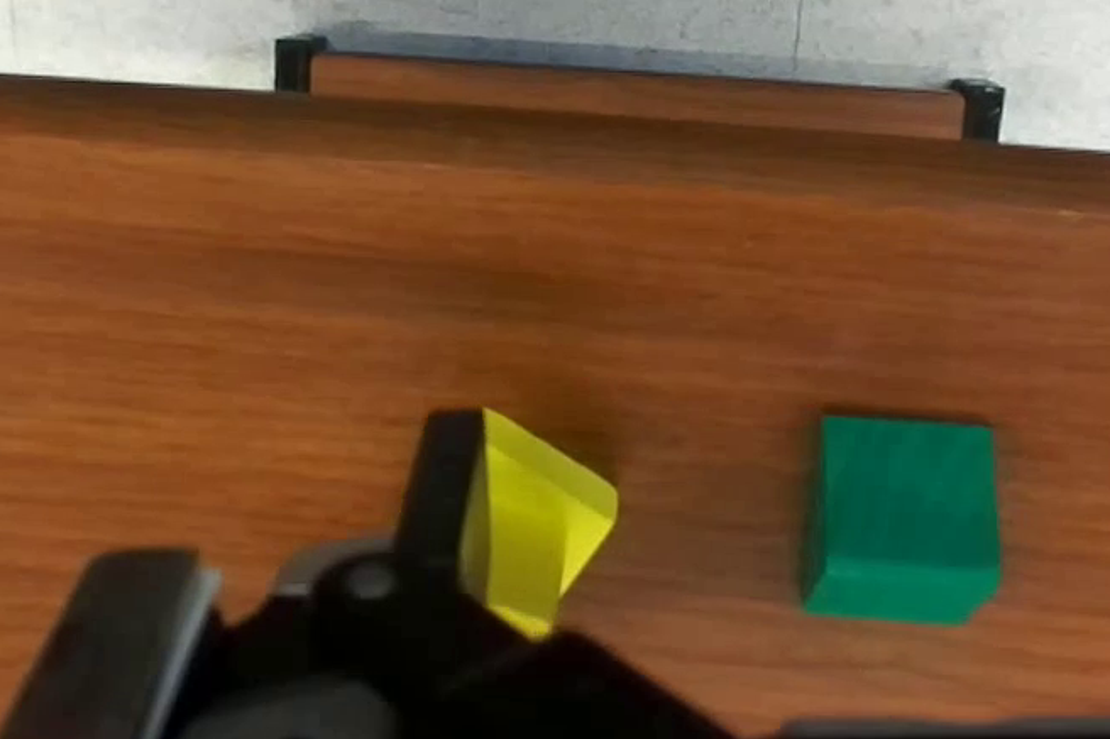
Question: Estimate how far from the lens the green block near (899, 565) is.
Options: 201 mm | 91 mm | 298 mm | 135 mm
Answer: 201 mm

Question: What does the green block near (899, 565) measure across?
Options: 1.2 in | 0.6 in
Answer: 1.2 in

